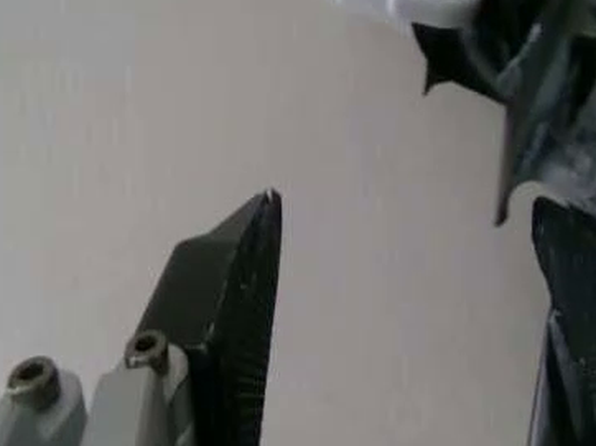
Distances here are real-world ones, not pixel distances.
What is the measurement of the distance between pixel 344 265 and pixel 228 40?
9.2 cm

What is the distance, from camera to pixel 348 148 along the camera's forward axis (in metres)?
0.210

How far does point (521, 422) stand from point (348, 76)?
0.559 feet

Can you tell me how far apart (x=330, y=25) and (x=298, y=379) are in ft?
0.558

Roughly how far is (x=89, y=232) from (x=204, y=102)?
0.110 metres

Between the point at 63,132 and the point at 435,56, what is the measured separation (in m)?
0.181

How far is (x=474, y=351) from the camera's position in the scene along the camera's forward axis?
251mm

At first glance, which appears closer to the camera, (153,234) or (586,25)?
(586,25)

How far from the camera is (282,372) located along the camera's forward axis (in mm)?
306

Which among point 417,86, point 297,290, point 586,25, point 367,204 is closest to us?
point 586,25

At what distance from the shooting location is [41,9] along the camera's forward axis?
0.723ft

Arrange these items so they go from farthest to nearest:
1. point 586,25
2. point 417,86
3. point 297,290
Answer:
point 297,290 → point 417,86 → point 586,25

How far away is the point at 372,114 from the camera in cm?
19.8

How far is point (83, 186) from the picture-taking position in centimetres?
27.3

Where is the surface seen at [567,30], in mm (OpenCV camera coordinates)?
(66, -36, 126)

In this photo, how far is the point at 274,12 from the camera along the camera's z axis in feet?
0.619

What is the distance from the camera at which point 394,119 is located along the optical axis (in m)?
0.196

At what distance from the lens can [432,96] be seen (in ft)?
0.612

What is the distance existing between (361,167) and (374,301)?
6.1 centimetres

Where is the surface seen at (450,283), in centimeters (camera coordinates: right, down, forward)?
(6.8, 2.0, 23.2)

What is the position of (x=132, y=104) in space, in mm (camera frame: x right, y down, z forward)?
(-70, -38, 233)

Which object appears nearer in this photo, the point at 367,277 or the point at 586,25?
the point at 586,25
